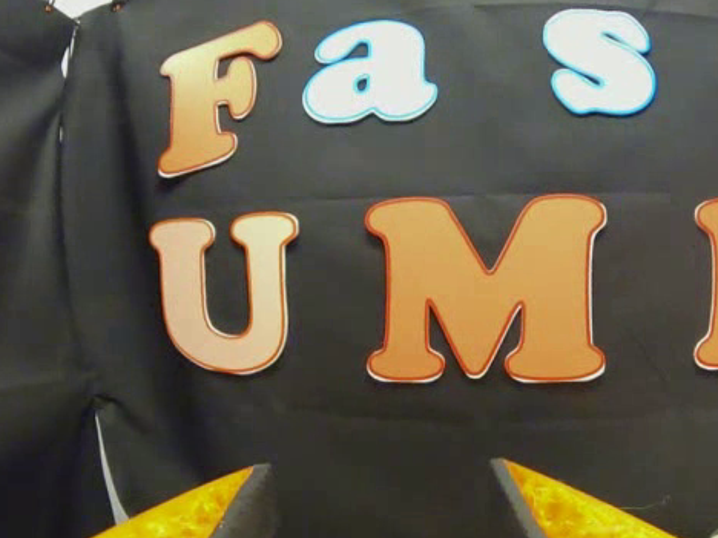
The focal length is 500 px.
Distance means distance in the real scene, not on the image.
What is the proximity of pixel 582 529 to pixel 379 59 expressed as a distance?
2.793 feet

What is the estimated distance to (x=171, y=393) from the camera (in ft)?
3.130

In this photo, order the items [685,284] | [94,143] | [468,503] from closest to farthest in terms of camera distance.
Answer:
[685,284], [468,503], [94,143]

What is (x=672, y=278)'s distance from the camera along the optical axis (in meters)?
0.600

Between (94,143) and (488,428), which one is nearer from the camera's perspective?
(488,428)

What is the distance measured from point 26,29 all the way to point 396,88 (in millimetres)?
901

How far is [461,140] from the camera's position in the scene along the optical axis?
0.730 meters

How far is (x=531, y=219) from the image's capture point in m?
0.677

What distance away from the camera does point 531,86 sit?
70.6 centimetres

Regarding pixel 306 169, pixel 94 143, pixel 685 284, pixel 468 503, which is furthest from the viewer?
pixel 94 143

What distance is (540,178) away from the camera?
26.86 inches

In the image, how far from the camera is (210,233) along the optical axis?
85.6cm

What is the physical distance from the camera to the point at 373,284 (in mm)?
749

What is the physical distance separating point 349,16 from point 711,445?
103.8 cm

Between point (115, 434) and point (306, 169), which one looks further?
point (115, 434)

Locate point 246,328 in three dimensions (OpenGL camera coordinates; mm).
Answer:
(-194, -116, -819)

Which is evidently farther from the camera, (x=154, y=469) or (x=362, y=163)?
(x=154, y=469)

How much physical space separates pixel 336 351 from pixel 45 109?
0.914m

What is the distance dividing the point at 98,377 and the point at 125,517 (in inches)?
16.57

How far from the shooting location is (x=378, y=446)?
28.77 inches

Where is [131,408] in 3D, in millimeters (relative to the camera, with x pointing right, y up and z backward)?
(-512, -353, -974)

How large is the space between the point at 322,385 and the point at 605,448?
1.484 ft

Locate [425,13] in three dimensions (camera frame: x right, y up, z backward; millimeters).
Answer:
(119, 536, -784)
